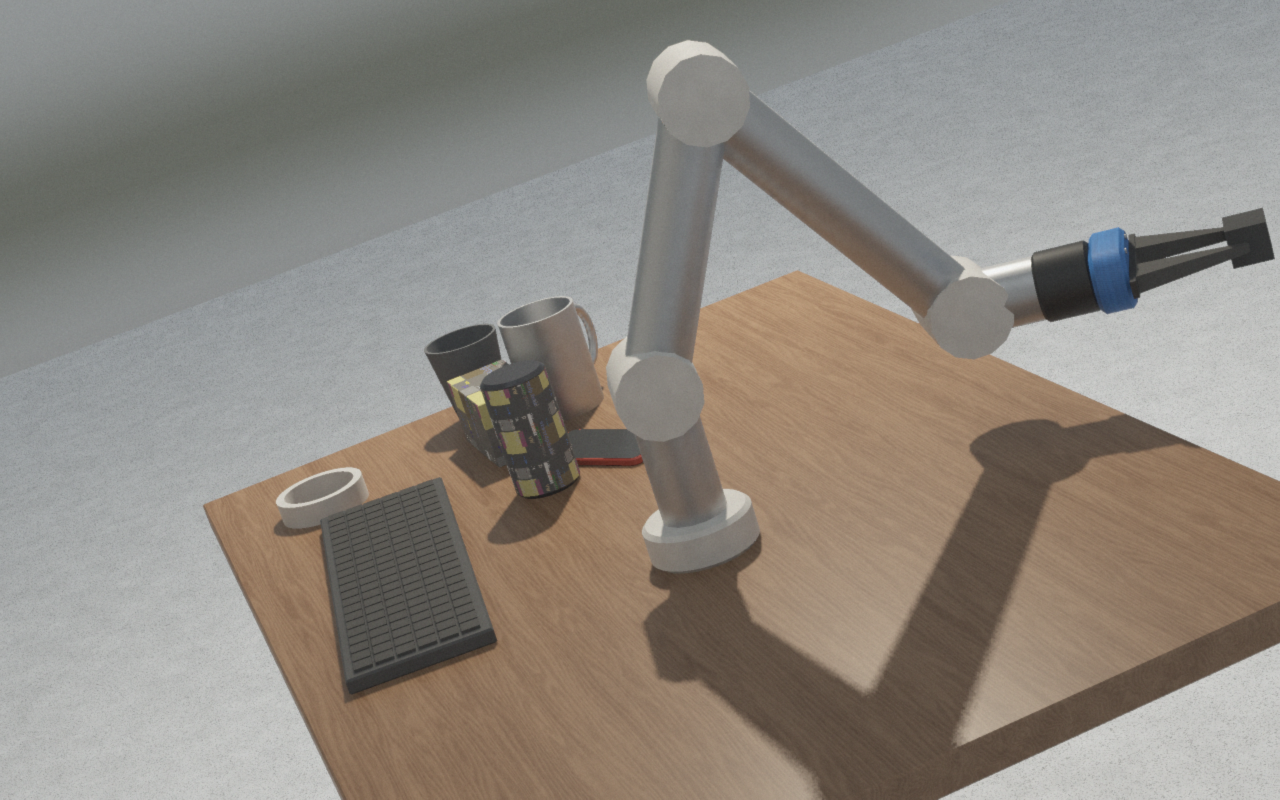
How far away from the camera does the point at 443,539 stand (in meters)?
2.105

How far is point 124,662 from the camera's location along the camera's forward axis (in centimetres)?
410.7

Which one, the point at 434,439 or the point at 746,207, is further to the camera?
the point at 746,207

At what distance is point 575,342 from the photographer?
7.785 ft

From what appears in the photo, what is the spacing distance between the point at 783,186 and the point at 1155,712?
4.119 feet

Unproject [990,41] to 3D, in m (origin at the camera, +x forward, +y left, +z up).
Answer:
(6.837, -1.064, 1.088)

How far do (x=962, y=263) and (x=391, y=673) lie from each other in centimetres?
61.2

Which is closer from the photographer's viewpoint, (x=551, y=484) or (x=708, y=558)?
(x=708, y=558)

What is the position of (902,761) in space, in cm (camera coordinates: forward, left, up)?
(149.5, -17.4, -24.0)

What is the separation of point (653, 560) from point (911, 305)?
315mm

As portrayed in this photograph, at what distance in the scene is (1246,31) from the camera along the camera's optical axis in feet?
19.658

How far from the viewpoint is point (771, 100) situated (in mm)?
6995

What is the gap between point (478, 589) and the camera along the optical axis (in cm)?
197.2

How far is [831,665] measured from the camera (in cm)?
165.8

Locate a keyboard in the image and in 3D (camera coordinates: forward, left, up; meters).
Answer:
(402, 586), at (2.032, 0.214, -0.168)

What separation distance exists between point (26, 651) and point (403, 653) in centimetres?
264.4

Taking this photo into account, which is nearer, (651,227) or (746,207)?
(651,227)

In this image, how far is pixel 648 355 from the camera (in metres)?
1.847
